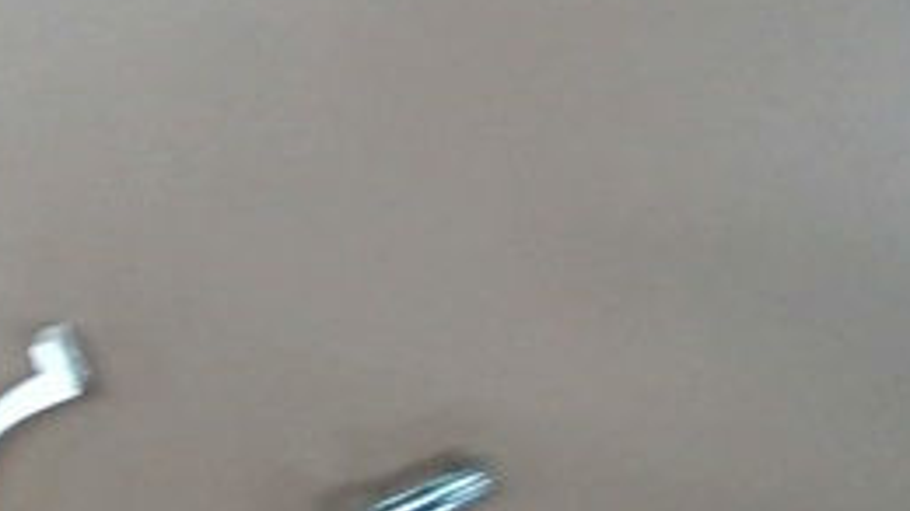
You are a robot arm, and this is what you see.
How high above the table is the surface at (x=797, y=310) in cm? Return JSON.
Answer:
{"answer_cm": 0.0}
